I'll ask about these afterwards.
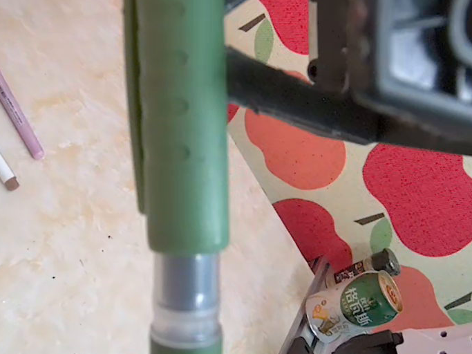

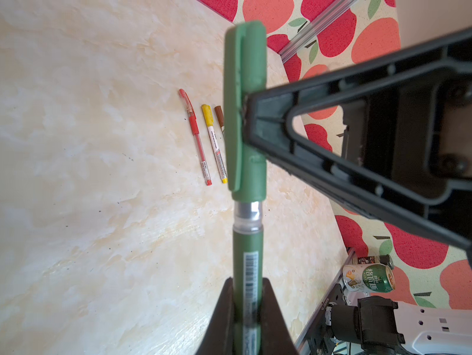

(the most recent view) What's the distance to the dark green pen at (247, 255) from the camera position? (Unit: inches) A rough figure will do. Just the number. 3
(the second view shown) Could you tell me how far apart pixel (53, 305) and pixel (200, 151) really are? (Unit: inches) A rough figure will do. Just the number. 9
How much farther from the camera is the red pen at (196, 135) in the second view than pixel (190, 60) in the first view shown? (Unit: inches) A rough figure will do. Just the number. 11
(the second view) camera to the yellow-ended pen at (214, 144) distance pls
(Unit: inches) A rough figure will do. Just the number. 14
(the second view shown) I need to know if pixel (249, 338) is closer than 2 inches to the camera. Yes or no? No
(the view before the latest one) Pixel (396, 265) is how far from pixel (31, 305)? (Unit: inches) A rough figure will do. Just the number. 22
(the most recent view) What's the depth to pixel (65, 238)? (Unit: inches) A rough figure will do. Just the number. 8
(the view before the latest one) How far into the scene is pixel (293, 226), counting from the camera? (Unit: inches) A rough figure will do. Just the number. 32
